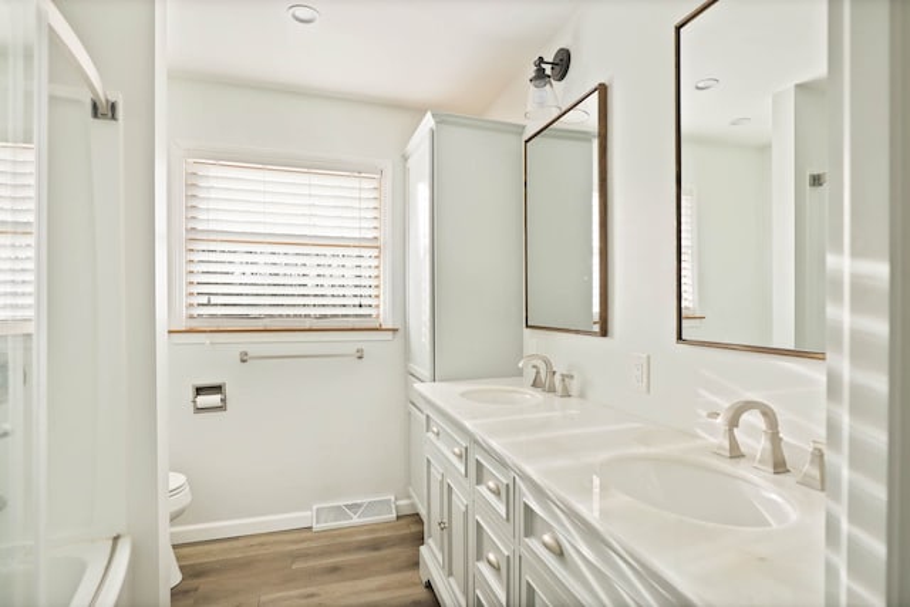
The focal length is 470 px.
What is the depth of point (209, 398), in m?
2.449
